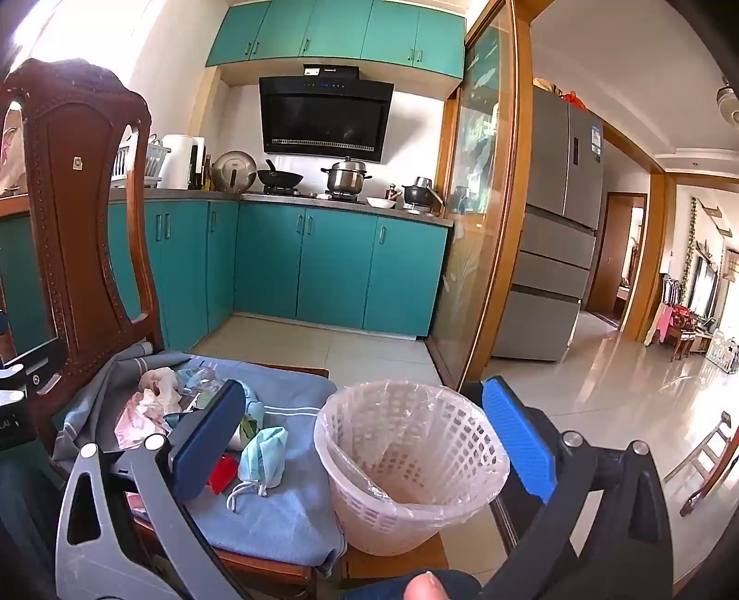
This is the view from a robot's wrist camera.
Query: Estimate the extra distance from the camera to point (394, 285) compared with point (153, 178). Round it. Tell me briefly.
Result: Looks like 0.9 m.
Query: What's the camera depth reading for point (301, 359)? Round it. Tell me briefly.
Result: Point (301, 359) sits about 1.4 m away.
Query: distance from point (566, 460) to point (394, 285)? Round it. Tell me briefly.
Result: Estimated: 1.7 m.
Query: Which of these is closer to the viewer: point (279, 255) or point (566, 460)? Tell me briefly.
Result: Point (566, 460) is nearer the lens.
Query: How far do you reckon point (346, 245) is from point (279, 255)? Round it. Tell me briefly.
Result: approx 0.4 m
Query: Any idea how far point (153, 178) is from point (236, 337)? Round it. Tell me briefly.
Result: 1.0 m or so.
